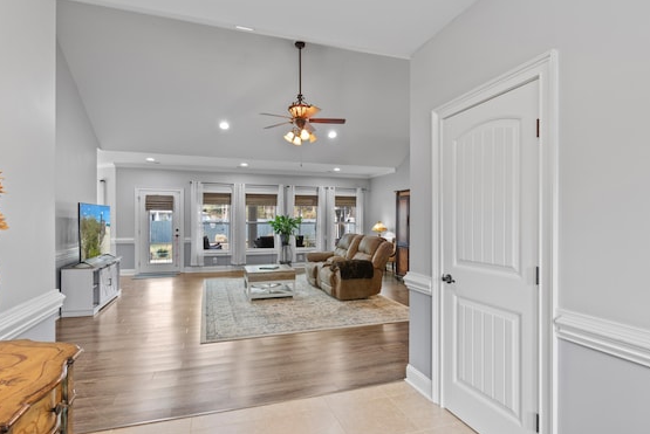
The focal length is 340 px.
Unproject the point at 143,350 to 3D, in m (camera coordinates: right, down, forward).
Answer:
(-1.86, 1.38, 3.47)

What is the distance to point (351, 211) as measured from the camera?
10147 mm

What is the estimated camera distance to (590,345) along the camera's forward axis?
1.45m

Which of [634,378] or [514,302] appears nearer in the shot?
[634,378]

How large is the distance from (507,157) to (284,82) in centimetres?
470

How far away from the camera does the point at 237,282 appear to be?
7.13 metres

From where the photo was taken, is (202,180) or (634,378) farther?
(202,180)

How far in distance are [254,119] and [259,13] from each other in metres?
4.33

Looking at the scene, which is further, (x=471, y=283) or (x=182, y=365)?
(x=182, y=365)

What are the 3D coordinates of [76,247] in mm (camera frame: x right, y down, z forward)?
(-3873, 483, 5341)

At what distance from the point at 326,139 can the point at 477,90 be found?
17.7 feet

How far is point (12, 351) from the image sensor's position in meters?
1.09

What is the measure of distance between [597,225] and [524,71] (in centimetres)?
87

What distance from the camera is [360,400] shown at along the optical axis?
8.17 feet

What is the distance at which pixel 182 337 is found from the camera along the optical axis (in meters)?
3.85

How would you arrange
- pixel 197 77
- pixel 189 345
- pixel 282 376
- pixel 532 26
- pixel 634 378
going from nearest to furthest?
pixel 634 378 < pixel 532 26 < pixel 282 376 < pixel 189 345 < pixel 197 77

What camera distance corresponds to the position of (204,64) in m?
5.30

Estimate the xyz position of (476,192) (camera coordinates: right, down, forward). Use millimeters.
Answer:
(946, -151, 2106)

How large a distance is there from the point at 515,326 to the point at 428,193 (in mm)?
1098

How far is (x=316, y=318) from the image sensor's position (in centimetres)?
455

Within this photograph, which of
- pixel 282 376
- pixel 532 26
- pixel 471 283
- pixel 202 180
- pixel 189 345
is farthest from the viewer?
pixel 202 180

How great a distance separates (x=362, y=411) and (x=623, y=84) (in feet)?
7.70

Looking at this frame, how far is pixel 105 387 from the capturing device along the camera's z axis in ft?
8.76
